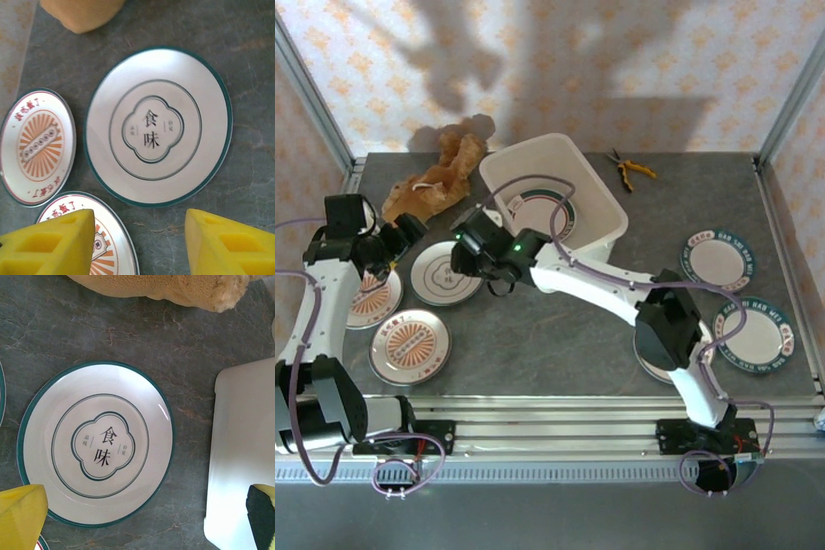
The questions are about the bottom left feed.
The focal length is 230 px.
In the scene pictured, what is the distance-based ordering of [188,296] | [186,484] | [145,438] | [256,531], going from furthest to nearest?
[186,484] > [145,438] > [188,296] > [256,531]

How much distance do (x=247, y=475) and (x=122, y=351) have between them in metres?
0.231

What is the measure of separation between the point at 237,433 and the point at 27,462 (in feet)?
0.868

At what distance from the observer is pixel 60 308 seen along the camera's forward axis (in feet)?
0.762

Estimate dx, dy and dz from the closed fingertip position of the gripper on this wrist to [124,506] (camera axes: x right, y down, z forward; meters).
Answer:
(-0.018, 0.074, 0.169)

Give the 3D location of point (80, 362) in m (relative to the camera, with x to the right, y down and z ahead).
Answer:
(-0.061, -0.054, 0.244)

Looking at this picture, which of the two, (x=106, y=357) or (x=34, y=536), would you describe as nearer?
(x=34, y=536)

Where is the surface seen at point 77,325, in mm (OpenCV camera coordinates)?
(-64, -93, 241)

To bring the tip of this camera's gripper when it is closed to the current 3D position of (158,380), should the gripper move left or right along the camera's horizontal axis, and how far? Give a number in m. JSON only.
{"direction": "right", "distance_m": 0.025}

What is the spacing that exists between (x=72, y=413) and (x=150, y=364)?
118 mm

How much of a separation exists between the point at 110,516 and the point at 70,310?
0.227m

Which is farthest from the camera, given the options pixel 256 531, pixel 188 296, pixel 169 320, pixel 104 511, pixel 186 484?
pixel 186 484

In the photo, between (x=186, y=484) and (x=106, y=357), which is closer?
(x=106, y=357)

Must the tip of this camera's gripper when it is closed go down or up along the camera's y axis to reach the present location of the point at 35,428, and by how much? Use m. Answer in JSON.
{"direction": "up", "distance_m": 0.020}

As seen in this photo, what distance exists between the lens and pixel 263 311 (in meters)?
0.422

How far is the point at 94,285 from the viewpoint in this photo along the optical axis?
208 millimetres

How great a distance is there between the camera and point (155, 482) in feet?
0.922

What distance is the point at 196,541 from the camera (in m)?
0.346

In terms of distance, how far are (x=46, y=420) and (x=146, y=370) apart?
0.136m

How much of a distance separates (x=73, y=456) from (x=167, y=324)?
208mm

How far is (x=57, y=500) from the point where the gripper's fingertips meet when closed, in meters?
0.161

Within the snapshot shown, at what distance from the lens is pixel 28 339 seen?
0.218 metres

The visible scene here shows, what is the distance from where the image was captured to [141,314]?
0.926ft

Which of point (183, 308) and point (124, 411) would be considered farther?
point (183, 308)

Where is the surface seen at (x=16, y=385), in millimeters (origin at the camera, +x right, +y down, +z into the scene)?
(-114, -26, 214)

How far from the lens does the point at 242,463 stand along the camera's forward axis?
30.5cm

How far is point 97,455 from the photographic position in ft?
0.824
